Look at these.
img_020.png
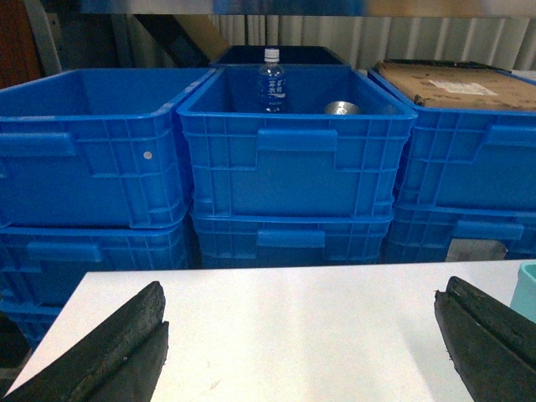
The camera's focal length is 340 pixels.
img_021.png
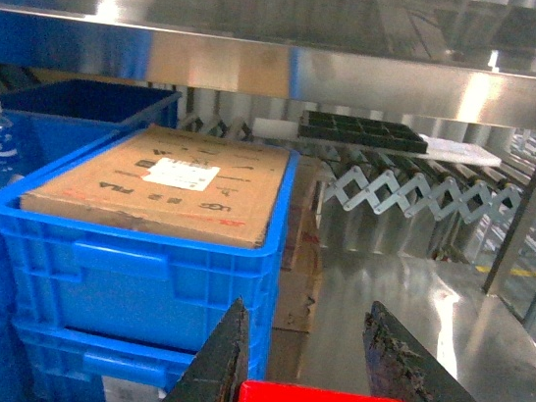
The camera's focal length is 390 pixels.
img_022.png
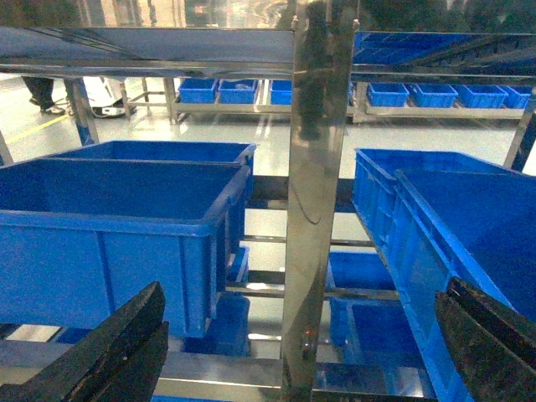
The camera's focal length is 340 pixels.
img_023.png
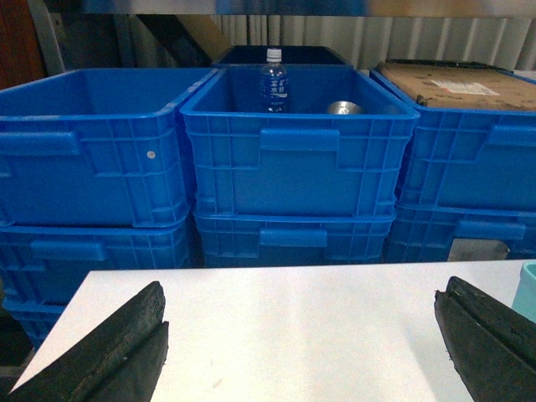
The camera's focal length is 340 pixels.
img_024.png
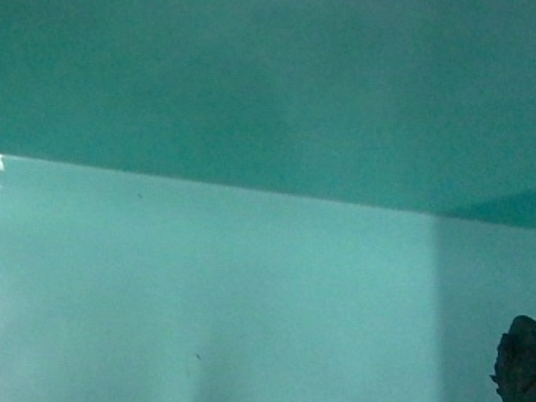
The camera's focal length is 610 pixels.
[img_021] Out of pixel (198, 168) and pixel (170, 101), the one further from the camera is pixel (170, 101).
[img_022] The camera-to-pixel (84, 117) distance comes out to 102.3 cm.
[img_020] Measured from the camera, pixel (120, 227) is 48.1 cm away.
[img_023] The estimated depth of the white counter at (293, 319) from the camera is 41.3 cm.
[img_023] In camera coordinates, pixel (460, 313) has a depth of 9.2 cm.
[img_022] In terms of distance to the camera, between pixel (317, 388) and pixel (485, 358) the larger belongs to pixel (317, 388).
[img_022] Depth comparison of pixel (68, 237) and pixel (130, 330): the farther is pixel (68, 237).
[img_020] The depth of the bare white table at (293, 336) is 38.9 cm.
